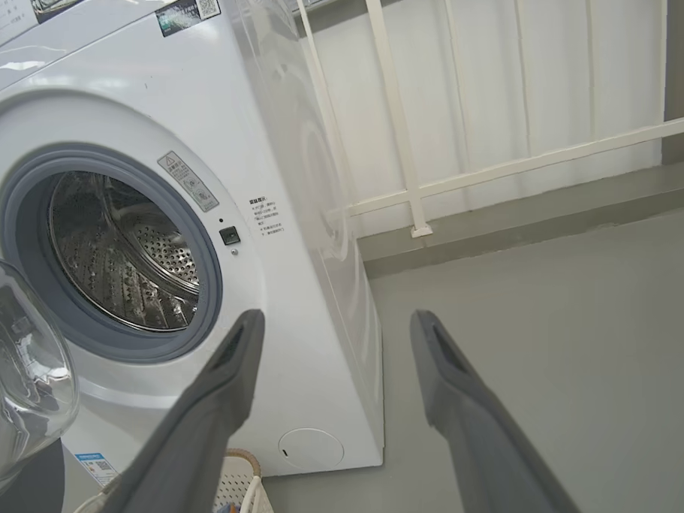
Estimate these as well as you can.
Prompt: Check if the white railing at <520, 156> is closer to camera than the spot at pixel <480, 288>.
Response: nope

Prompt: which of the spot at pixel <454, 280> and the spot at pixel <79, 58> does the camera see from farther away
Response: the spot at pixel <454, 280>

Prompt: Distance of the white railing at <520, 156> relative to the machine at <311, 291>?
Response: 995 mm

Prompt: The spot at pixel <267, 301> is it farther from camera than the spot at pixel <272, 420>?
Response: nope

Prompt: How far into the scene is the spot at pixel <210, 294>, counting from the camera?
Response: 484 mm

